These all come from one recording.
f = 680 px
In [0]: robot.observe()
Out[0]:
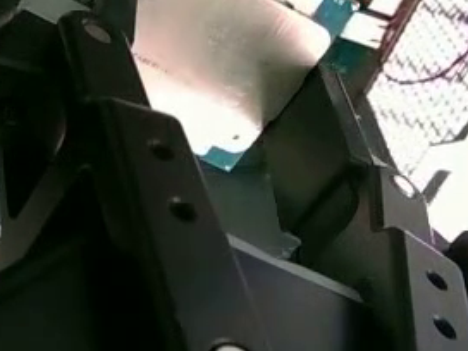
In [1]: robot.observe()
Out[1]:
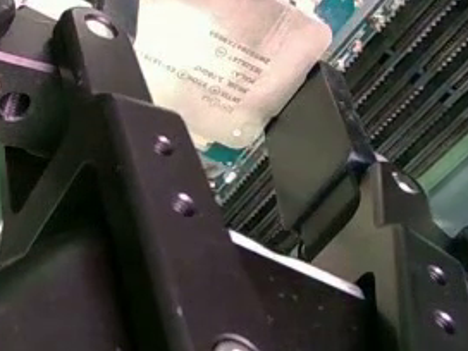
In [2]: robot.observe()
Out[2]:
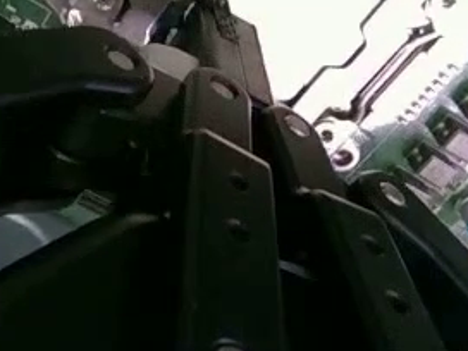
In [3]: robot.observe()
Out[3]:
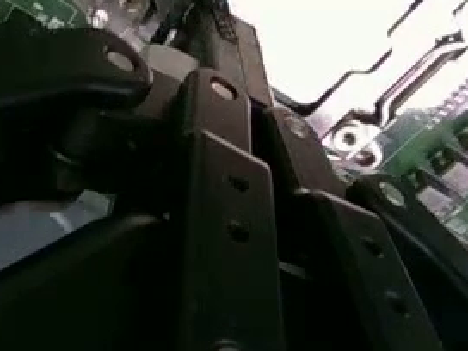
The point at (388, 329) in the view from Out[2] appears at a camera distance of 84 millimeters.
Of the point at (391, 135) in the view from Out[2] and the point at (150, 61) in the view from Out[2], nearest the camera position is the point at (150, 61) in the view from Out[2].
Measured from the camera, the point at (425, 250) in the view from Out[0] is 107 millimeters away.
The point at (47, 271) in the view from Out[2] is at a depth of 77 millimeters.
